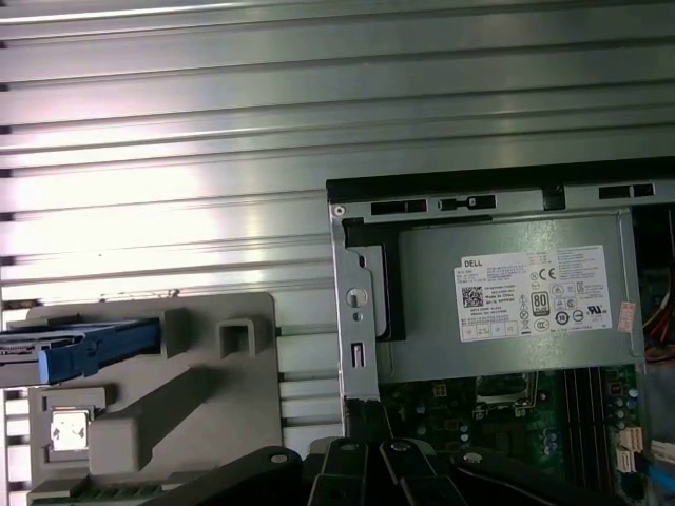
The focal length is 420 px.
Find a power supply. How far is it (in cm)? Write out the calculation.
Pixel: (506, 306)
Endpoints: (403, 302), (636, 284)
Size in the image = sqrt((636 - 403)^2 + (302 - 284)^2) = 234 px
Physical size: about 11.9 cm
Depth = focal length * physical size / size in the image = 420 * 11.9 / 234 = 21.4 cm
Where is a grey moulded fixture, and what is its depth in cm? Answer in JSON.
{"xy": [212, 381], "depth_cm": 36.1}
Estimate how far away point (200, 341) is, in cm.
36.3
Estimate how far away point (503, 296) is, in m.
0.210
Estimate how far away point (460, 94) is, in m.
0.379
